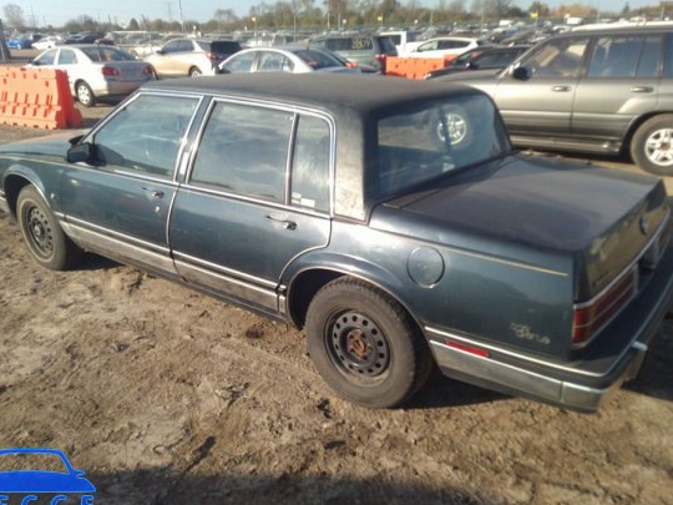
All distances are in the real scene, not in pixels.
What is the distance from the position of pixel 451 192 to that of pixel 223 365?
71.1 inches

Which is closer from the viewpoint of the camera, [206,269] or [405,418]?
[405,418]

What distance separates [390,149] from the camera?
9.68ft

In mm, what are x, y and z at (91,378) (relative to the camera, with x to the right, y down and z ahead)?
(-1536, 790, 3352)

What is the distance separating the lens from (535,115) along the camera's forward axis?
762 centimetres

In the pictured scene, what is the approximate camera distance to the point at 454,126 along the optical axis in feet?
11.2

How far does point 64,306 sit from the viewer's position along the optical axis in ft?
13.9

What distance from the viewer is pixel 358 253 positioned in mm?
2749

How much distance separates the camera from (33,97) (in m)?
11.5

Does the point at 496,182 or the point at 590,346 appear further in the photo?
the point at 496,182

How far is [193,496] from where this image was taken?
96.4 inches

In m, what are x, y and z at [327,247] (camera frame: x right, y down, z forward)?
(-0.05, -0.03, 2.87)

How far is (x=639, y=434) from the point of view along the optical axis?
2.71 meters

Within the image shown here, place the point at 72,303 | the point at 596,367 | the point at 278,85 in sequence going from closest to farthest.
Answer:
the point at 596,367, the point at 278,85, the point at 72,303

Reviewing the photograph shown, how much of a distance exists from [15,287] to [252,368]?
2525 mm

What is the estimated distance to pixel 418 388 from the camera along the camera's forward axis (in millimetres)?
2830

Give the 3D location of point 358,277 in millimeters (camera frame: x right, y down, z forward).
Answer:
(114, 130, 2769)

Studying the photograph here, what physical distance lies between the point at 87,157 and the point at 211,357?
73.7 inches

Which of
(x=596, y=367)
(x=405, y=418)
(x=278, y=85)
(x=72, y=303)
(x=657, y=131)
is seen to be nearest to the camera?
(x=596, y=367)

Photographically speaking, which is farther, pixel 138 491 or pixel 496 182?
pixel 496 182

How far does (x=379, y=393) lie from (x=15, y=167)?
3834 mm

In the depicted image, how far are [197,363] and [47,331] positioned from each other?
1.27m

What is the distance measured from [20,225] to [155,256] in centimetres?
199
